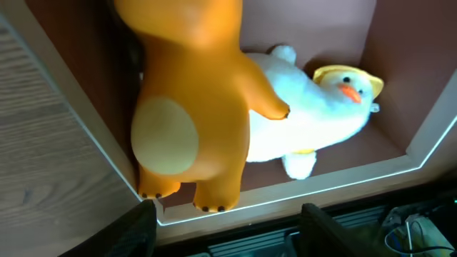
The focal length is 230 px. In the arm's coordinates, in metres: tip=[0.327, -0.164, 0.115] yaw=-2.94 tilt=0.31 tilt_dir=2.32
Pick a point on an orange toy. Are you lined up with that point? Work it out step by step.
Orange toy: at (205, 84)
Going straight down, the gripper lands at: (220, 173)
Offset right in the picture ~ -0.003 m
Offset up in the picture ~ 0.034 m
Picture right, in the arm's axes = (cos(yaw), sin(yaw)) = (cos(-2.94), sin(-2.94)) = (-0.980, -0.200)
Picture up, in the arm's axes = (-sin(yaw), cos(yaw)) = (0.200, -0.980)
Move = offset right * picture right + offset up * picture up = -0.003 * (-0.980, -0.200) + 0.034 * (0.200, -0.980) = (0.010, -0.033) m
Goal = tip + move = (0.327, -0.164) + (0.010, -0.033) = (0.337, -0.197) m
Distance to move = sqrt(0.010**2 + (-0.033)**2) = 0.034 m
Lined up (within 0.02 m)? 0.034 >= 0.02, so no
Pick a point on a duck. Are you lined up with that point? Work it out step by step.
Duck: at (329, 100)
Going straight down, the gripper lands at: (220, 173)
Offset right in the picture ~ 0.081 m
Offset up in the picture ~ 0.001 m
Picture right, in the arm's axes = (cos(yaw), sin(yaw)) = (cos(-2.94), sin(-2.94)) = (-0.980, -0.200)
Picture up, in the arm's axes = (-sin(yaw), cos(yaw)) = (0.200, -0.980)
Move = offset right * picture right + offset up * picture up = 0.081 * (-0.980, -0.200) + 0.001 * (0.200, -0.980) = (-0.079, -0.017) m
Goal = tip + move = (0.327, -0.164) + (-0.079, -0.017) = (0.248, -0.181) m
Distance to move = sqrt((-0.079)**2 + (-0.017)**2) = 0.081 m
Lined up (within 0.02 m)? 0.081 >= 0.02, so no
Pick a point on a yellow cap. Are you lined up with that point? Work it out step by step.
Yellow cap: at (376, 82)
Going straight down, the gripper lands at: (220, 173)
Offset right in the picture ~ 0.126 m
Offset up in the picture ~ 0.003 m
Picture right, in the arm's axes = (cos(yaw), sin(yaw)) = (cos(-2.94), sin(-2.94)) = (-0.980, -0.200)
Picture up, in the arm's axes = (-sin(yaw), cos(yaw)) = (0.200, -0.980)
Move = offset right * picture right + offset up * picture up = 0.126 * (-0.980, -0.200) + 0.003 * (0.200, -0.980) = (-0.123, -0.028) m
Goal = tip + move = (0.327, -0.164) + (-0.123, -0.028) = (0.204, -0.192) m
Distance to move = sqrt((-0.123)**2 + (-0.028)**2) = 0.126 m
Lined up (within 0.02 m)? 0.126 >= 0.02, so no
